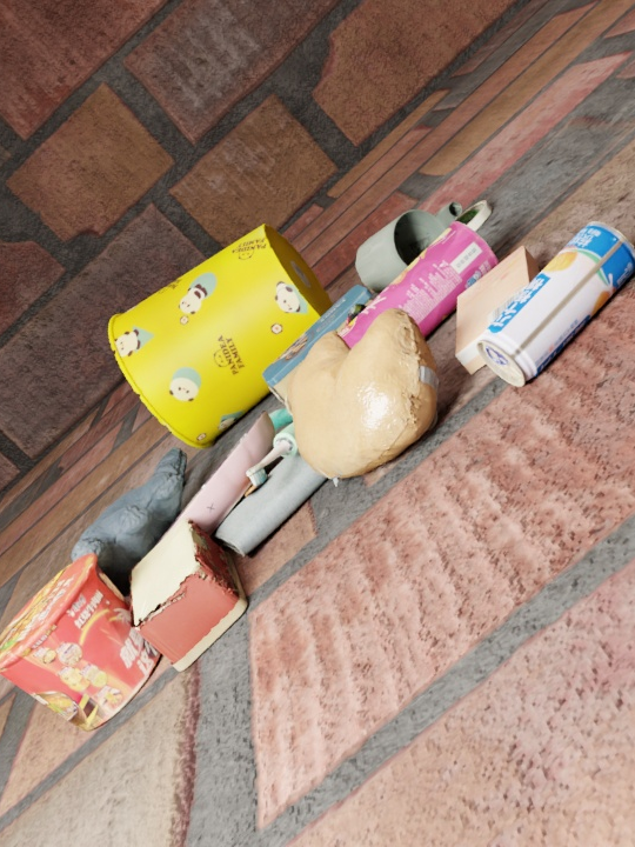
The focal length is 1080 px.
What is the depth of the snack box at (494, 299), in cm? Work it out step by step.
Endpoints: (525, 246), (460, 362)
Physical size ~ 12.3 cm
Apparent size = sqrt((525 - 460)**2 + (362 - 246)**2) = 133 px
Distance = focal length * physical size / apparent size = 1080 * 12.3 / 133 = 99.9 cm
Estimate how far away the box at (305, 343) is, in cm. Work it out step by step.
Endpoints: (360, 284), (271, 391)
Physical size ~ 17.2 cm
Apparent size = sqrt((360 - 271)**2 + (391 - 284)**2) = 139 px
Distance = focal length * physical size / apparent size = 1080 * 17.2 / 139 = 133.6 cm
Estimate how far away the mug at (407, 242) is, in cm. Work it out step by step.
Endpoints: (365, 287), (455, 203)
Physical size ~ 15.8 cm
Apparent size = sqrt((455 - 365)**2 + (287 - 203)**2) = 123 px
Distance = focal length * physical size / apparent size = 1080 * 15.8 / 123 = 138.7 cm
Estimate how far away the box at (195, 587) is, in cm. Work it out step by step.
Endpoints: (226, 553), (142, 636)
Physical size ~ 10.7 cm
Apparent size = sqrt((226 - 142)**2 + (636 - 553)**2) = 118 px
Distance = focal length * physical size / apparent size = 1080 * 10.7 / 118 = 97.9 cm
